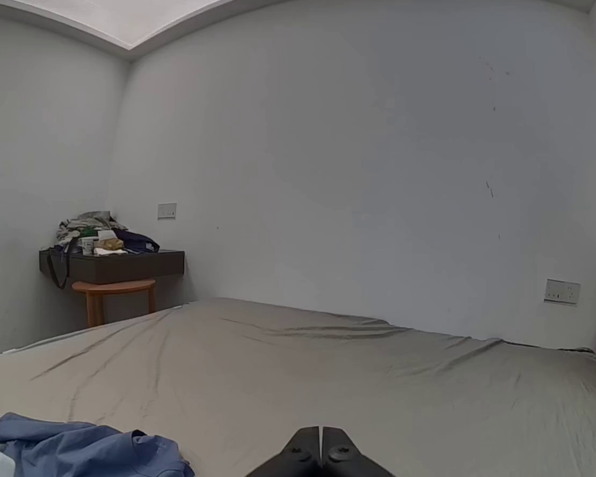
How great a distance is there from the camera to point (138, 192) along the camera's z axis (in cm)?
199.6

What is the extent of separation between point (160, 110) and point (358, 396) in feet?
7.079

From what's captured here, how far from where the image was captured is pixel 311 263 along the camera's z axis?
1.451 metres

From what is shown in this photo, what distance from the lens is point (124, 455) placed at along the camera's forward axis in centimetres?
34.3

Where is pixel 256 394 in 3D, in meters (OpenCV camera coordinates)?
(-0.101, 0.348, 0.627)

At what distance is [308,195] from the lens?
4.818ft

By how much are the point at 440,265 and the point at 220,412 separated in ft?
3.451

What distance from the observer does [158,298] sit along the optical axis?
188.7cm

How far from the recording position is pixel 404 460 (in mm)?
397

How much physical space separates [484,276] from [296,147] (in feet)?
3.501

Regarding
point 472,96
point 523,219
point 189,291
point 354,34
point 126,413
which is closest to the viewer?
point 126,413

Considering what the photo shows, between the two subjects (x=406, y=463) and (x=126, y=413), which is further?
(x=126, y=413)

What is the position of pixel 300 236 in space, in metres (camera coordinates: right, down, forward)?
(0.014, -0.013, 1.477)

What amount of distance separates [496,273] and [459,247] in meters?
0.199

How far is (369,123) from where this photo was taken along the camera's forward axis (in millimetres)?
1363

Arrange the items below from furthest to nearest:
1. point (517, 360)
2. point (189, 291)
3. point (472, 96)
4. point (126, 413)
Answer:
point (189, 291) → point (472, 96) → point (517, 360) → point (126, 413)

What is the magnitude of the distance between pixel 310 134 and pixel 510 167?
0.938m

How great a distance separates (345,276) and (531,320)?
0.875 metres

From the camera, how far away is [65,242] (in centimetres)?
145.0

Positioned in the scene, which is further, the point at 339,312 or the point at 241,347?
the point at 339,312

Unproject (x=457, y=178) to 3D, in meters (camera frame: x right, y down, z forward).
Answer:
(0.676, -0.286, 1.193)

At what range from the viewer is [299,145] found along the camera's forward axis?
4.917 ft
